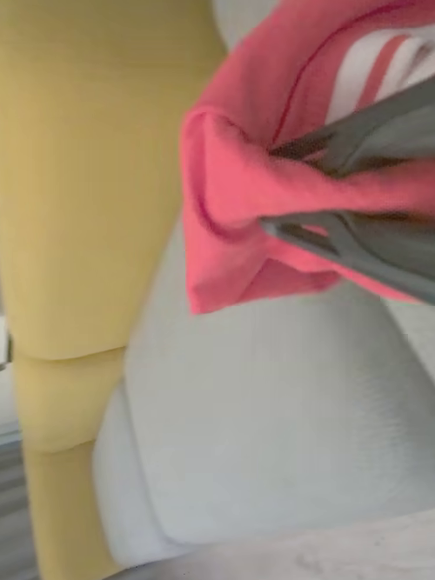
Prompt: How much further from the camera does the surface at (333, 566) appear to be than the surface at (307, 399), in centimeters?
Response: 69.3 centimeters.

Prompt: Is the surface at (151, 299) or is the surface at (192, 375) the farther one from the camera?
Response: The surface at (151, 299).

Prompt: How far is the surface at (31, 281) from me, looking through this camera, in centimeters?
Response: 103.2 centimeters.

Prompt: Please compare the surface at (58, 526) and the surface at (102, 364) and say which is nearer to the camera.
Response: The surface at (102, 364).

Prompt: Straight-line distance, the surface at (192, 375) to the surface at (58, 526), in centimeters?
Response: 199.6 centimeters.

